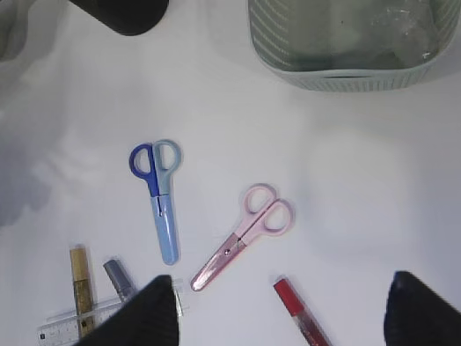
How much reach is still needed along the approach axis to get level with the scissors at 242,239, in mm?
253 millimeters.

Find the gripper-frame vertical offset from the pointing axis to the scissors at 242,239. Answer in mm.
Down 133 millimeters.

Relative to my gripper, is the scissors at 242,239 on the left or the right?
Left.

